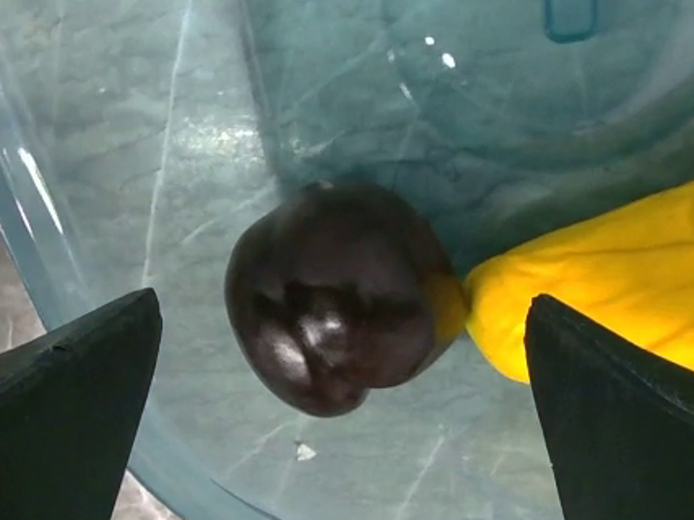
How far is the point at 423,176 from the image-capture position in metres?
0.20

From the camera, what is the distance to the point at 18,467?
94mm

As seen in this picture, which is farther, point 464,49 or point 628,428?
point 464,49

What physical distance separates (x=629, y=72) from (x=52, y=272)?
212 mm

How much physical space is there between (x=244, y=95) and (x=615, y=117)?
0.363 ft

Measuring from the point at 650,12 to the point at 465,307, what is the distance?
94mm

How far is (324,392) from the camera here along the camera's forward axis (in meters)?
0.17

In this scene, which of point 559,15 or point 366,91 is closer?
point 559,15

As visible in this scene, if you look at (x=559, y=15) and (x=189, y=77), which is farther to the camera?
(x=189, y=77)

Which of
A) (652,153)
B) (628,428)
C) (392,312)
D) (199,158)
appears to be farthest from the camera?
(199,158)

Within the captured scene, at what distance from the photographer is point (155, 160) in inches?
8.42

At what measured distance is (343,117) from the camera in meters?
0.19

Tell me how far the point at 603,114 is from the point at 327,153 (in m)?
0.08

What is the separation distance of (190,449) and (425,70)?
7.45 inches

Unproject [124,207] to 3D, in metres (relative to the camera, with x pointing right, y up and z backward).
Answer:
(-0.078, 0.019, -0.225)

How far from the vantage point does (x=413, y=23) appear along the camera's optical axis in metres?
0.18

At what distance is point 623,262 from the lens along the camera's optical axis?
163 mm

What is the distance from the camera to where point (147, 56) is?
7.74 inches

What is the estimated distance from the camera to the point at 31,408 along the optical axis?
0.317 feet

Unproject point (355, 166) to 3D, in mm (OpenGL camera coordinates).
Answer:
(3, 30, -201)

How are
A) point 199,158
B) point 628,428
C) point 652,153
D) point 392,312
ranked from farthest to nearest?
point 199,158, point 652,153, point 392,312, point 628,428

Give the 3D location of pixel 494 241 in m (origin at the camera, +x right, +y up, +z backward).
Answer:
(0.048, 0.006, -0.205)
